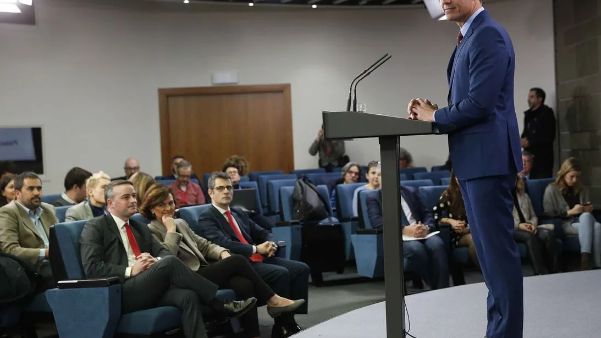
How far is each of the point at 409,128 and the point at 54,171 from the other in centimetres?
815

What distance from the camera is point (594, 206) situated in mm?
5516

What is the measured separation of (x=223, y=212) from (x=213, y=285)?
0.93 metres

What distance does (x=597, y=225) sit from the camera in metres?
5.12

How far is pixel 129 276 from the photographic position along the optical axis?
3312mm

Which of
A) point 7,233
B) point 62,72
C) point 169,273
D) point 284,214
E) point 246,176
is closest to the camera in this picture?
point 169,273

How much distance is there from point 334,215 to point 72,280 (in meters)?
3.44

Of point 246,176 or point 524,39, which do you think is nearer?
point 246,176

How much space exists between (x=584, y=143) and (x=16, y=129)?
24.4 feet

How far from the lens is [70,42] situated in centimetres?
916

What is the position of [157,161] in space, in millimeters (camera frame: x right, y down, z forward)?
(-2078, -104, 9719)

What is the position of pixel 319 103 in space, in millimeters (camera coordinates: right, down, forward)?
(291, -988, 10102)

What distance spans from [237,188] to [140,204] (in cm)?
279

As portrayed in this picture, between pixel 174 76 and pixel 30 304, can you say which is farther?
pixel 174 76

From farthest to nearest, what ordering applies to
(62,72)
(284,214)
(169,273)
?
(62,72), (284,214), (169,273)

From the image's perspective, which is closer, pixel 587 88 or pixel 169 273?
pixel 169 273

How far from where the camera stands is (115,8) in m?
9.40

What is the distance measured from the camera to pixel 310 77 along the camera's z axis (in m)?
10.1

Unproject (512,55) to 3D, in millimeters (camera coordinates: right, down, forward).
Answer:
(639, -342, 2018)

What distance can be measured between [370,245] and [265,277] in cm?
102

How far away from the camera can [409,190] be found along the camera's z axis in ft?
16.5

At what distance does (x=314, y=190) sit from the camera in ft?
18.3

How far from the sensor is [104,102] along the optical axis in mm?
9391
